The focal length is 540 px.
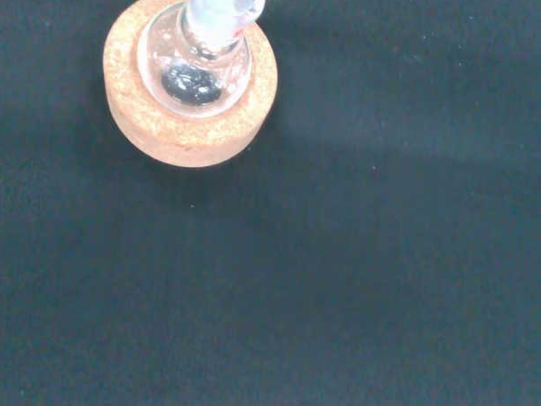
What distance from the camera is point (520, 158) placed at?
1.028 ft

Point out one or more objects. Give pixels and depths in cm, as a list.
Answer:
- round-bottom flask (204, 63): 23.2 cm

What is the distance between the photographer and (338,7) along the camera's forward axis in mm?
308

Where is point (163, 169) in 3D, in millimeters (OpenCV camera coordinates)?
(-52, -16, 262)

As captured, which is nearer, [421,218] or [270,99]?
[270,99]

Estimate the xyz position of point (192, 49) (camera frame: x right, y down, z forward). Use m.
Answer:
(-0.032, -0.064, 0.226)

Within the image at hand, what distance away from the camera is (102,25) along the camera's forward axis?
27.2 cm

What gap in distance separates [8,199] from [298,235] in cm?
13.3

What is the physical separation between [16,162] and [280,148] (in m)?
0.123

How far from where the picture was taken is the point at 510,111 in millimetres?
320

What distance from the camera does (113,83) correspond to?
0.234 meters

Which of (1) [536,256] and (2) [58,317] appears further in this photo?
(1) [536,256]

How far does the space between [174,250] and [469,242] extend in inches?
6.16

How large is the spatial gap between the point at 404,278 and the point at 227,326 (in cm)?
9.4

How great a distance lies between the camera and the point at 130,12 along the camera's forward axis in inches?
9.65

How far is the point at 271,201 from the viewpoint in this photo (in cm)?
27.1

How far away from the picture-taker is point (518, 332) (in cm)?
28.6

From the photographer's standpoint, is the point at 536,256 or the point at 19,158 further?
the point at 536,256
